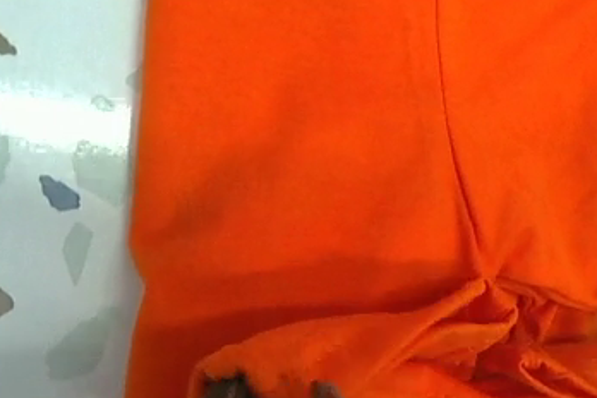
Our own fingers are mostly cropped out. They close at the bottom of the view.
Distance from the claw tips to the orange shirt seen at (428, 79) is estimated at 11.1 cm.
